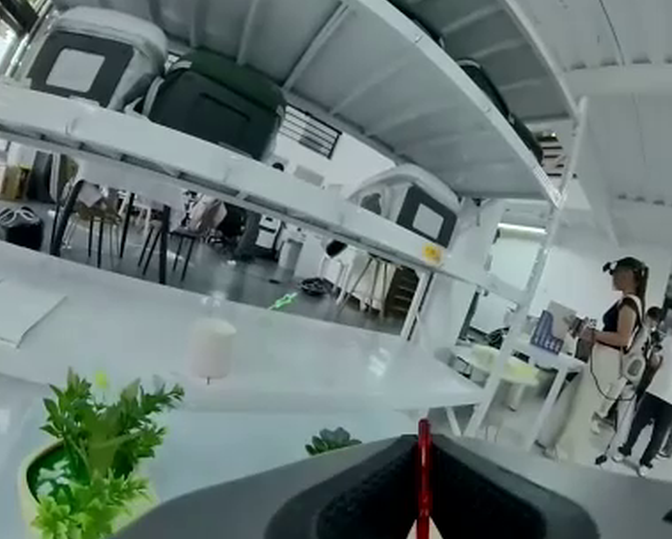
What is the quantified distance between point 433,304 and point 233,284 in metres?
2.186

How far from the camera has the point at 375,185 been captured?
2.693 feet

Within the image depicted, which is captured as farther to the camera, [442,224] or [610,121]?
[610,121]

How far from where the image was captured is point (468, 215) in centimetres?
131.3

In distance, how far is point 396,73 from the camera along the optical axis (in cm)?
63.7

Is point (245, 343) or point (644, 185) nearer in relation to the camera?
point (245, 343)

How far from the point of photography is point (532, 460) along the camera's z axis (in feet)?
0.202

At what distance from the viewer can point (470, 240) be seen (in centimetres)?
128.5

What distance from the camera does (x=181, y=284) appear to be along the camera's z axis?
7.550 ft

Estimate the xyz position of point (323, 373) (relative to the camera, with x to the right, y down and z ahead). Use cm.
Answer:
(-4.1, 27.2, 69.3)

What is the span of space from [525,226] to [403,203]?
4.496m

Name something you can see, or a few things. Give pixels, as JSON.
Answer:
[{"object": "thin red stick", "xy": [422, 527]}]

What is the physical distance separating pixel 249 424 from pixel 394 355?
75.1 cm

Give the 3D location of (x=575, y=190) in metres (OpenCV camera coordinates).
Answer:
(3.157, -1.227, 2.680)

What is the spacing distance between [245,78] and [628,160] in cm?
337.2

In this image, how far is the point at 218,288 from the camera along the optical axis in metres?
2.592

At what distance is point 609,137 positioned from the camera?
160.3 cm
